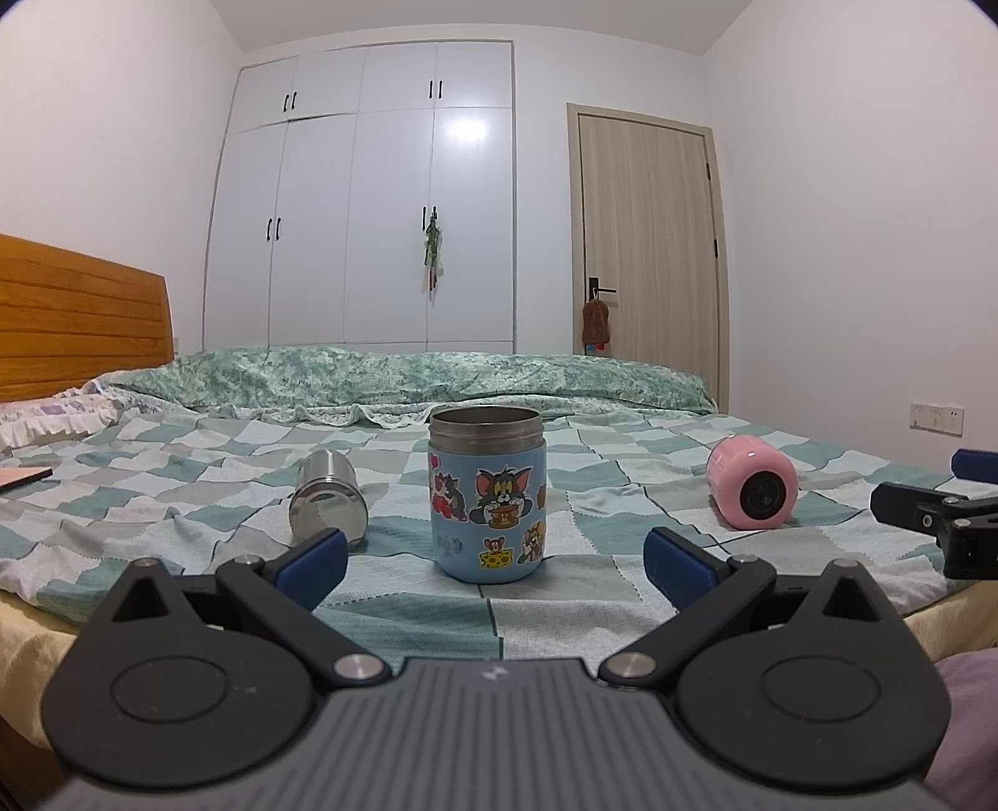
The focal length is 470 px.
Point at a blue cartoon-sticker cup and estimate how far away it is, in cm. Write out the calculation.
Position in the image: (488, 493)
Edges: (429, 494), (546, 494)
Apparent span = 546 − 429 = 117 px
True span ≈ 7.8 cm
Depth = focal length × true span ÷ apparent span = 470 × 7.8 ÷ 117 = 31.3 cm
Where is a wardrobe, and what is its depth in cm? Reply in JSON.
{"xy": [368, 200], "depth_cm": 218.5}
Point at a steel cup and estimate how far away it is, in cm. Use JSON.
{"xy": [328, 509], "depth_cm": 34.0}
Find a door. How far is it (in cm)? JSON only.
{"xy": [649, 250], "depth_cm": 231.5}
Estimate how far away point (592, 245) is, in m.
2.290
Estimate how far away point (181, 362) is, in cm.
122.2
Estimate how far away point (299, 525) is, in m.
0.332
